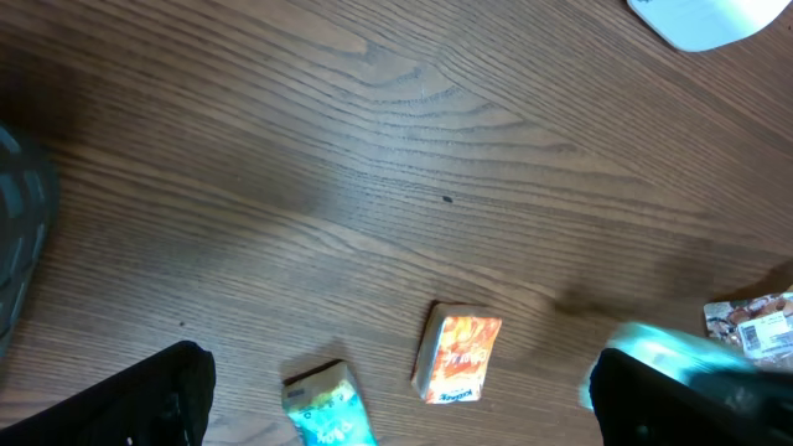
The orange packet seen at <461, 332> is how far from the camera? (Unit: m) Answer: 0.30 meters
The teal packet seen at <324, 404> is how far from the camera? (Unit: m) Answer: 0.28 meters
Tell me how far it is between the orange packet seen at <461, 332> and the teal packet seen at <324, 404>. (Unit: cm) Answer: 11 centimeters
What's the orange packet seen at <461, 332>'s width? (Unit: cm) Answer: 5 centimeters
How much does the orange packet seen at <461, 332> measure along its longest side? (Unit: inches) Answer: 3 inches
